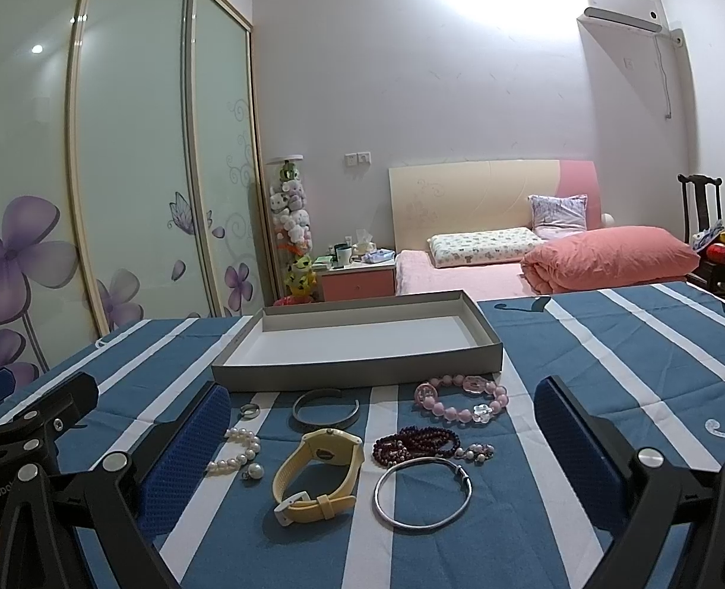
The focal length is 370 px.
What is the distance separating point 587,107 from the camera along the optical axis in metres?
2.017

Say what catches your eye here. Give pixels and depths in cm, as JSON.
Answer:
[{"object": "striped blue tablecloth", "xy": [651, 343], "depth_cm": 35.4}]

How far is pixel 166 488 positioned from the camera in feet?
0.224

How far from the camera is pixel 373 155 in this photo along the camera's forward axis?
2303mm

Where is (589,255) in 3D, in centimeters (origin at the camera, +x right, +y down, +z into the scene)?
(83.1, -13.6, 115.8)

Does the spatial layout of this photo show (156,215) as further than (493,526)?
Yes

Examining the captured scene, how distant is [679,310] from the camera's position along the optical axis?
1.367 ft

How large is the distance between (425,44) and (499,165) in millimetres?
992

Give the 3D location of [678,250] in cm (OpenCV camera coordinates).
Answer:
(123.5, -15.7, 103.0)

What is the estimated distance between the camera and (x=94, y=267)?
95.8 centimetres

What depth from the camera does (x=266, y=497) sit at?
240mm

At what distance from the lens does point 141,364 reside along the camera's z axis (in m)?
0.485

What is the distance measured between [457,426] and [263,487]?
17.1cm

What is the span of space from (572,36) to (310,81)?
1972 mm

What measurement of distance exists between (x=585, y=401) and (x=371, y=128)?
7.562 feet

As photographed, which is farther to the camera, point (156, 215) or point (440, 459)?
point (156, 215)

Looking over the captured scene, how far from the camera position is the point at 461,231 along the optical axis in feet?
7.535

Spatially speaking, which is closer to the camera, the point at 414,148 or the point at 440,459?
the point at 440,459
